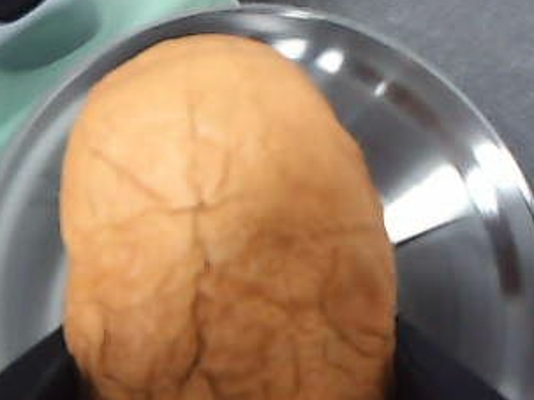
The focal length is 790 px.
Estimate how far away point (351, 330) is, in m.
0.106
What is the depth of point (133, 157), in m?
0.108
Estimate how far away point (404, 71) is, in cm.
22.3
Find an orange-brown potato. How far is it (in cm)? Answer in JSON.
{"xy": [233, 282], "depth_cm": 10.3}
